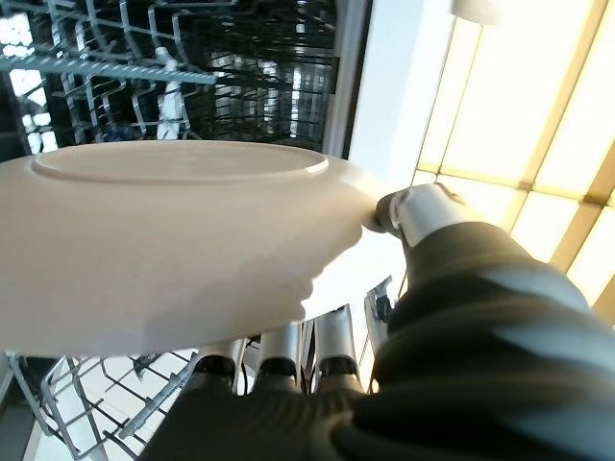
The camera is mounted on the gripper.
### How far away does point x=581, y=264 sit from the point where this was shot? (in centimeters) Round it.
79

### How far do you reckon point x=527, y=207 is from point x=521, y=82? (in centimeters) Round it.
31

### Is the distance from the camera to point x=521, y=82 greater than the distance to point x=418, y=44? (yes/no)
Yes

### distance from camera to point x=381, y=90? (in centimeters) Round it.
27

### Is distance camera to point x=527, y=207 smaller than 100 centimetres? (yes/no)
Yes

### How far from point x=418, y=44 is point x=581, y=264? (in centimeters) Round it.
87

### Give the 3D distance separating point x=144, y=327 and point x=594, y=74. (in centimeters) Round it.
97

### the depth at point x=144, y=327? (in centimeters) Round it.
8

